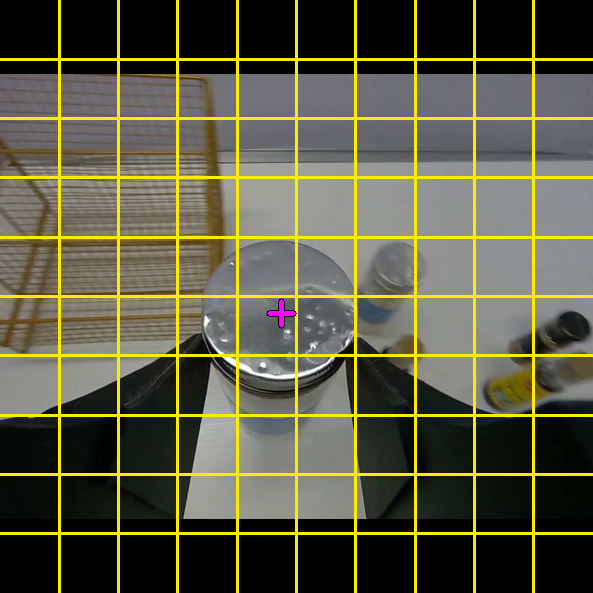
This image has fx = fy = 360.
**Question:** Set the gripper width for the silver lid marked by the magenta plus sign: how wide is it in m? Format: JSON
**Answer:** {"answer_m": 0.054}

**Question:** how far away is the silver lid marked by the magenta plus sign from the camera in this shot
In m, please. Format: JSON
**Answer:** {"answer_m": 0.127}

